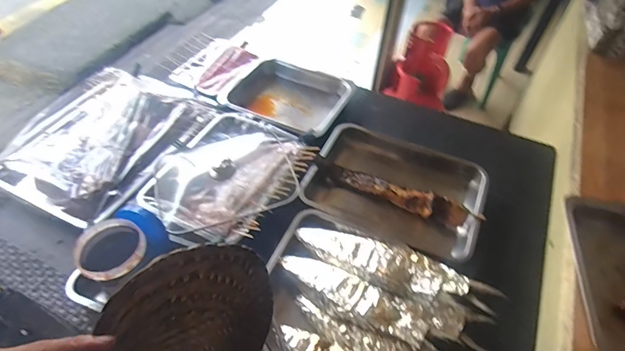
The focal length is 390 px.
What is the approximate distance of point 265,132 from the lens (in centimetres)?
106.5

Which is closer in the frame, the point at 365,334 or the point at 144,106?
the point at 365,334

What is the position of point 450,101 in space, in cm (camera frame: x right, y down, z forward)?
(85.5, -46.0, 241.7)

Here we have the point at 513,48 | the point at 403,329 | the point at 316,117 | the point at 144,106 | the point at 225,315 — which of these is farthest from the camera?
the point at 513,48

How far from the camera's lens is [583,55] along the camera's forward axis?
1.231 meters

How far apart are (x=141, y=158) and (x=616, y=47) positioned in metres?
1.400

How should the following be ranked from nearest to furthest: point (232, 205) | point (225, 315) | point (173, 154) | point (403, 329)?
point (225, 315) → point (403, 329) → point (232, 205) → point (173, 154)

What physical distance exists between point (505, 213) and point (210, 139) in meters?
0.792

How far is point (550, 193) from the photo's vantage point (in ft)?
3.126

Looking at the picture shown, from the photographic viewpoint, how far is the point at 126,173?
3.020 ft

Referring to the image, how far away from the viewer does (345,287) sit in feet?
2.300

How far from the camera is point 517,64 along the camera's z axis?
2494 mm

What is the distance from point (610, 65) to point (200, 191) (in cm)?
123.8

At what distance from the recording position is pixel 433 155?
106.1cm

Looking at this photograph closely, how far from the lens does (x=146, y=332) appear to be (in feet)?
1.140

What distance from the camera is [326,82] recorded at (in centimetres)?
131.3

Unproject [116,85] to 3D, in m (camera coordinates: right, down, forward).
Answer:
(-0.562, -0.258, 1.118)

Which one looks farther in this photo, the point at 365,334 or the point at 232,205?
the point at 232,205

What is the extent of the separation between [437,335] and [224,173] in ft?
1.812

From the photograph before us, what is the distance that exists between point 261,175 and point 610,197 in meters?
0.783

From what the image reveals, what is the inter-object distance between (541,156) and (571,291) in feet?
1.298

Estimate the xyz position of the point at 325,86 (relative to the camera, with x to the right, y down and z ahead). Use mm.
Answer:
(44, -299, 1320)

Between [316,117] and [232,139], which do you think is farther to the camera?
[316,117]
